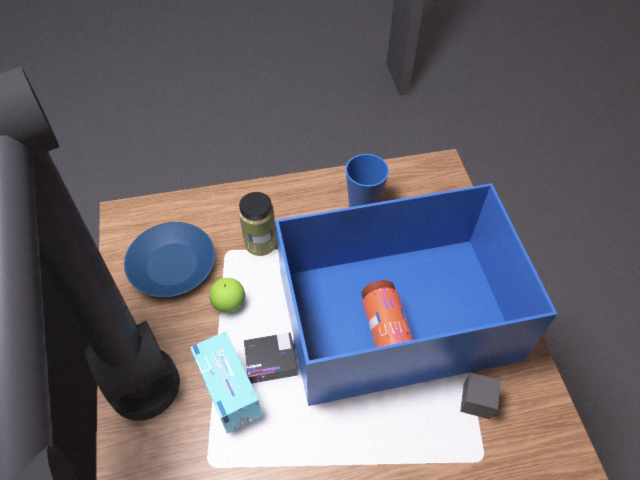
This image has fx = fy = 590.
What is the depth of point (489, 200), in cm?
103.5
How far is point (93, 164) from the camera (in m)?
2.087
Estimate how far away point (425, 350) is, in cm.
88.3
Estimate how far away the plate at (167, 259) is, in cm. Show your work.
Physical size ≈ 16.8 cm
Edges: (124, 259), (214, 259)
Size in the image = 214 - 124 = 90 px
Distance = focal length × physical size / size in the image = 590 × 16.8 / 90 = 110.1 cm
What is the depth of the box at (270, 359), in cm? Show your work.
Physical size ≈ 7.4 cm
Edges: (266, 336), (274, 379)
Size in the image = √((274 - 266)² + (379 - 336)²) = 44 px
Distance = focal length × physical size / size in the image = 590 × 7.4 / 44 = 99.2 cm
